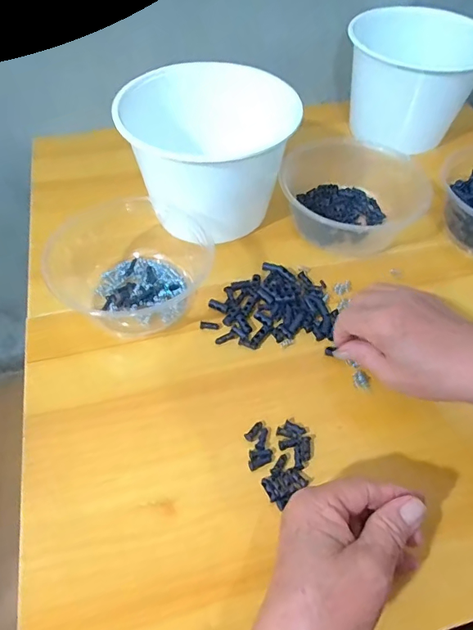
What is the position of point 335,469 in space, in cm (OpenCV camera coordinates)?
(7.0, 10.8, 31.9)

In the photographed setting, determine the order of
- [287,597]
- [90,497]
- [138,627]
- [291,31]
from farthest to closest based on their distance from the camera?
1. [291,31]
2. [90,497]
3. [138,627]
4. [287,597]

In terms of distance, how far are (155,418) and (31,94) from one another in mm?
479

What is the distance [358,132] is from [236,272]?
279mm

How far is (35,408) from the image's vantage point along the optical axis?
0.342 m

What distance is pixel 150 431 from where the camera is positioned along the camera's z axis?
0.339 m

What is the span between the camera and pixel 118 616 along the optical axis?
0.264m

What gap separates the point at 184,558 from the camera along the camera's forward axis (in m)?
0.284

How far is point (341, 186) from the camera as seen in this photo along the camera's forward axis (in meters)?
0.494

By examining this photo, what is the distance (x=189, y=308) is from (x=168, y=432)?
110 mm

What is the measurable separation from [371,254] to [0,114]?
0.491 meters

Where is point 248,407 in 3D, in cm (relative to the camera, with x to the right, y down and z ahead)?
(0.9, 7.0, 34.8)

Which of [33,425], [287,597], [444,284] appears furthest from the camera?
[444,284]

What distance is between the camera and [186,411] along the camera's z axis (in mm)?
348

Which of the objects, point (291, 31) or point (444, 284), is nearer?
point (444, 284)

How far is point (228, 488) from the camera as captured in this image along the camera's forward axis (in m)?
0.310

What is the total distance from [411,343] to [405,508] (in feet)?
0.345

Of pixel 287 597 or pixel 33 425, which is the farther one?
pixel 33 425

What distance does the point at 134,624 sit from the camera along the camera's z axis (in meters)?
0.263

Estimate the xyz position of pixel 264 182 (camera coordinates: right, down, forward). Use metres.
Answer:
(0.026, -0.123, 0.421)

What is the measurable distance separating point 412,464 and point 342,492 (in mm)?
93

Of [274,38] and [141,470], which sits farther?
[274,38]

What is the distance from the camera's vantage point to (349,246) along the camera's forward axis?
17.80 inches
